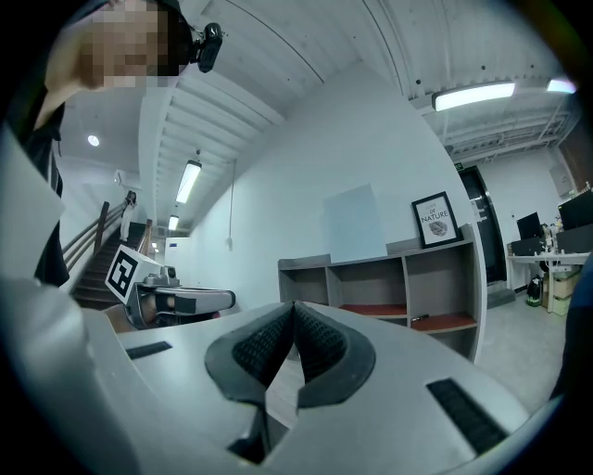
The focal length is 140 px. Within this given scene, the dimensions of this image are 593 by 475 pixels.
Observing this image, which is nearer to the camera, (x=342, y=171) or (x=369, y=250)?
(x=369, y=250)

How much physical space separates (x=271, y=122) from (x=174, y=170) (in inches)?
71.26

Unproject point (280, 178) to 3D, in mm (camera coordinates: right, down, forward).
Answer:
(-142, -476, 1115)

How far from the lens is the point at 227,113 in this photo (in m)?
1.17

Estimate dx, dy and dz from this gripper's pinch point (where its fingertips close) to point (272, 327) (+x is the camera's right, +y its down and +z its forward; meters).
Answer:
(-0.008, 0.005, -0.028)

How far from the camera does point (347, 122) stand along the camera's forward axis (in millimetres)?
751

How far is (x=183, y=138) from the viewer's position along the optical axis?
1317 millimetres

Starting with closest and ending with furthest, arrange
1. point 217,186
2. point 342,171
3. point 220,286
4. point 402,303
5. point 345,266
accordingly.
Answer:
point 402,303, point 345,266, point 342,171, point 220,286, point 217,186

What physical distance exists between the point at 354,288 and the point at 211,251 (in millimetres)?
2199

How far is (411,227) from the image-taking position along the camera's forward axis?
499 millimetres

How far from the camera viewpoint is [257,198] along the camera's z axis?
131.6 cm

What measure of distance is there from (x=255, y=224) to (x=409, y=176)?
1194mm

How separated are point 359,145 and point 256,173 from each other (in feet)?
3.56

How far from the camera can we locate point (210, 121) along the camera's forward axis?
4.022 ft

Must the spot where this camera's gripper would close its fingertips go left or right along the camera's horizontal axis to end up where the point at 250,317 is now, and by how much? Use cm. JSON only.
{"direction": "left", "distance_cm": 2.3}

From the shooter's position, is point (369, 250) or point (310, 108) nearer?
point (369, 250)

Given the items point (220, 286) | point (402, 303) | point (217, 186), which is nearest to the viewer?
point (402, 303)

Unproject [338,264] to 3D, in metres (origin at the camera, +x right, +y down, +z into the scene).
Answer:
(0.175, 0.124, 0.574)

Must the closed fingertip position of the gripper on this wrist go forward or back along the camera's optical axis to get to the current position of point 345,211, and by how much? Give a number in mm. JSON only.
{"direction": "forward", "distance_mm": 512}

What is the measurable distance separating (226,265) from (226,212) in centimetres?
72.0

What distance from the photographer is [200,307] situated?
0.13 m

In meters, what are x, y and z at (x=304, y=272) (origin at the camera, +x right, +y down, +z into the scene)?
(0.042, 0.220, 0.825)

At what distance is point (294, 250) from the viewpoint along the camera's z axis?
92.3 centimetres

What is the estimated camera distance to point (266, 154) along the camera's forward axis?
133.1 cm

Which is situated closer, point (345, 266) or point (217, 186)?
point (345, 266)

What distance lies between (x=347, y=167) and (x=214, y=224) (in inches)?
85.32

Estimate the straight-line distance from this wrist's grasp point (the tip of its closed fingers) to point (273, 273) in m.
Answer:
0.97
